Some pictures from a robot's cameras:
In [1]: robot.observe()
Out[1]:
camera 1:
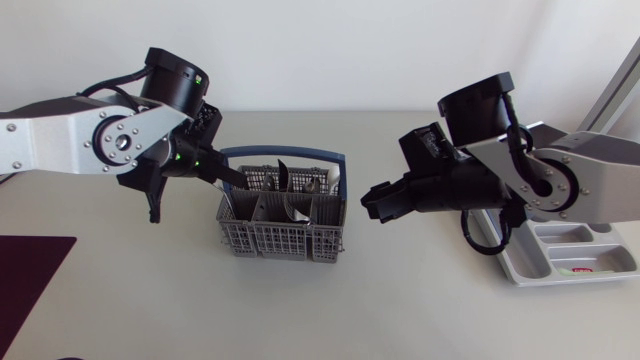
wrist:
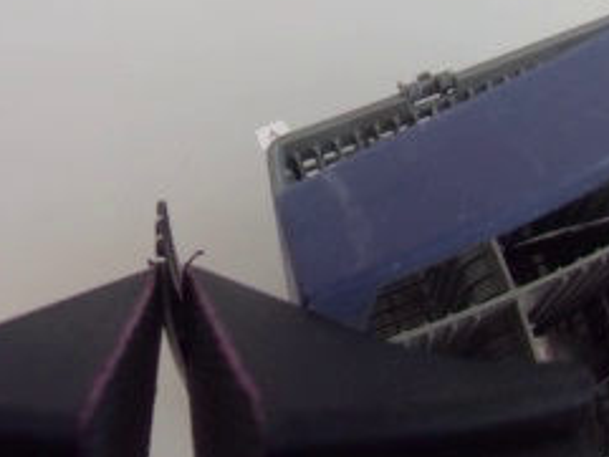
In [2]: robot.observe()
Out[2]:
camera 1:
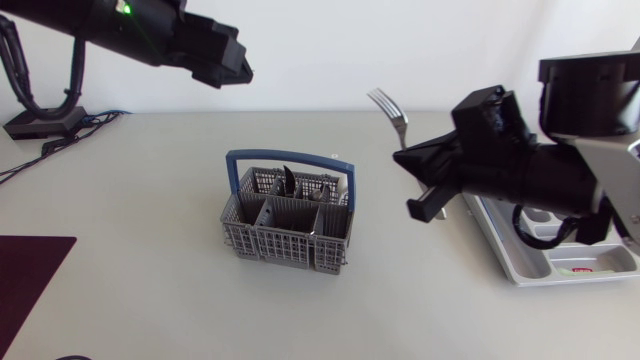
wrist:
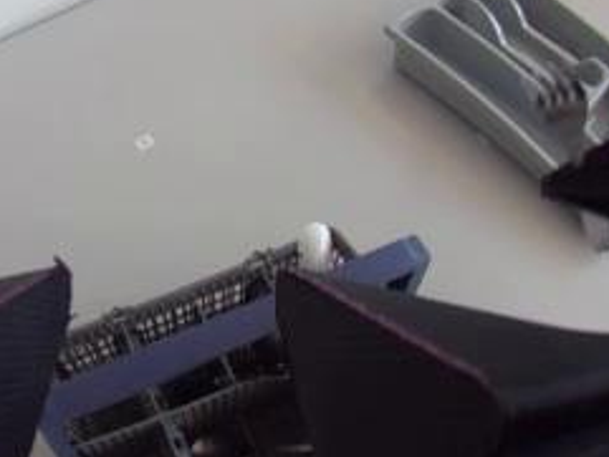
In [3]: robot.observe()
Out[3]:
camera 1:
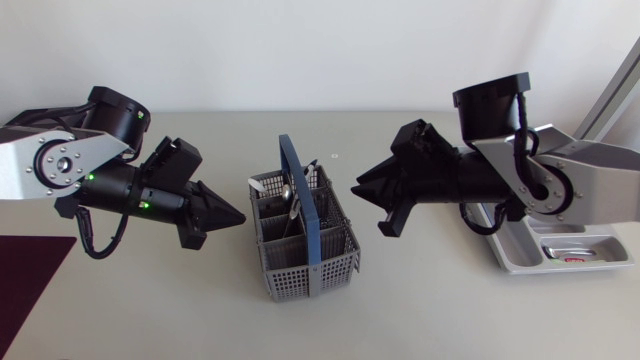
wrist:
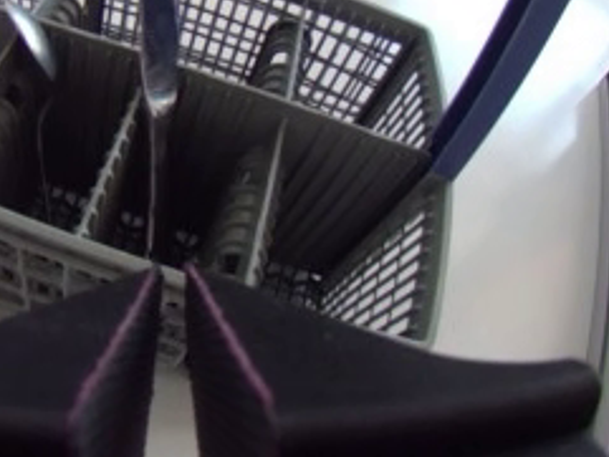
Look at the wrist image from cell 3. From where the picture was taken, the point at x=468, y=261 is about 34.8 cm away.
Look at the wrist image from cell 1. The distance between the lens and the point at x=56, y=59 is 38.4 cm.
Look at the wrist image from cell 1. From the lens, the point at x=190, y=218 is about 31.5 cm away.
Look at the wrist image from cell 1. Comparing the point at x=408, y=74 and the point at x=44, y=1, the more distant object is the point at x=44, y=1.
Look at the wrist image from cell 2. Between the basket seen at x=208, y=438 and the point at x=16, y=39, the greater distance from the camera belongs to the point at x=16, y=39.
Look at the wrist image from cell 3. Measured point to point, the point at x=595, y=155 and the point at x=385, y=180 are 33.1 cm apart.
